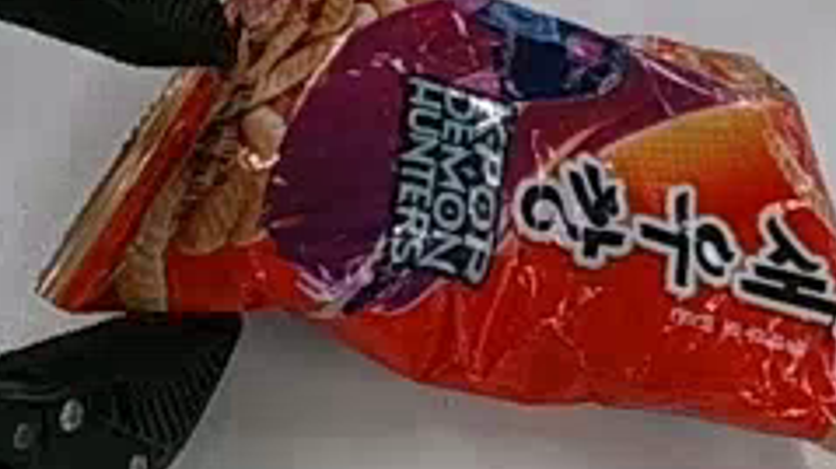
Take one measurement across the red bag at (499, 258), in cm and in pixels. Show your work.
Real span ≈ 10.6 cm
Edges: (470, 391), (555, 15)
Span in the image = √((555 − 470)² + (391 − 15)²) = 385 px
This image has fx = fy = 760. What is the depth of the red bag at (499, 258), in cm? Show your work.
Depth = focal length × real span ÷ span in the image = 760 × 10.6 ÷ 385 = 20.9 cm
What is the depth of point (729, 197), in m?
0.212
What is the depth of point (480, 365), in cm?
19.0
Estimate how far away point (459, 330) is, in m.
0.188
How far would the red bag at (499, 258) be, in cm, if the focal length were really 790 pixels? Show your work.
Depth = focal length × real span ÷ span in the image = 790 × 10.6 ÷ 385 = 21.8 cm
